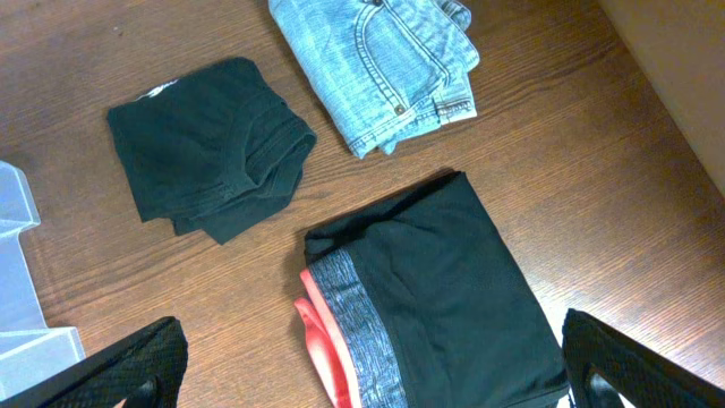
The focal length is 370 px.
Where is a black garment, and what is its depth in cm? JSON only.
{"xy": [215, 143], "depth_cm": 33.4}
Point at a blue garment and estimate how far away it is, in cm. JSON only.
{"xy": [386, 52], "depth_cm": 35.0}
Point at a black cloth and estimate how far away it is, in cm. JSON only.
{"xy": [477, 349], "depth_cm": 32.3}
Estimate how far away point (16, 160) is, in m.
0.356
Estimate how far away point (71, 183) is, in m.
0.355
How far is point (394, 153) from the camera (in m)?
0.375
